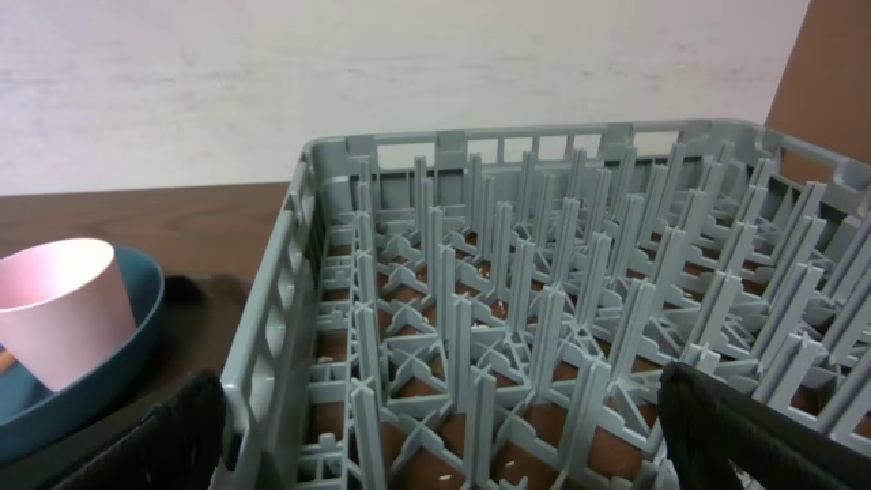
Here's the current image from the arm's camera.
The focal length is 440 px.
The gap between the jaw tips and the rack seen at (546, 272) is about 313 millimeters.
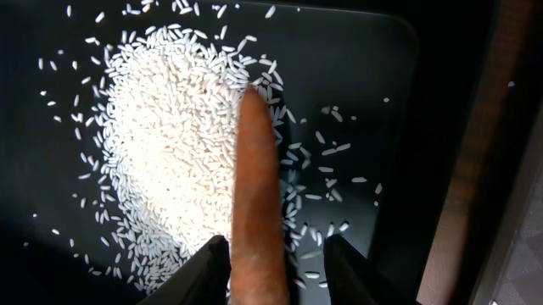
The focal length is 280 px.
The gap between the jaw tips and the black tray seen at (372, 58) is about 88 millimeters.
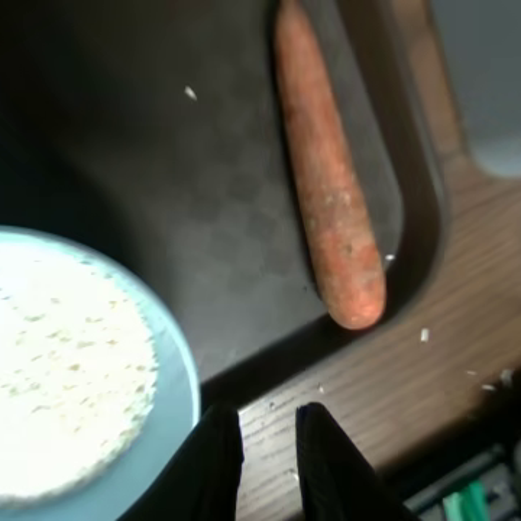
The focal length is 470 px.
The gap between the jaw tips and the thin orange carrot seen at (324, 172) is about 108 millimeters.
